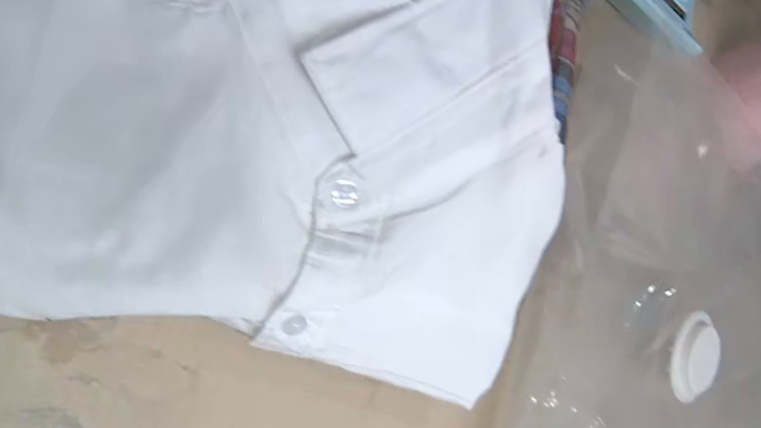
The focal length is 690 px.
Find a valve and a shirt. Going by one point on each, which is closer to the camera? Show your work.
Valve: at (693, 353), depth: about 47.2 cm
Shirt: at (207, 130), depth: about 28.7 cm
Comparison: 28.7 < 47.2
Closer to the camera: shirt
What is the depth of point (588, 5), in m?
0.463
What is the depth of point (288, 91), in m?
0.292
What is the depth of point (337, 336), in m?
0.315
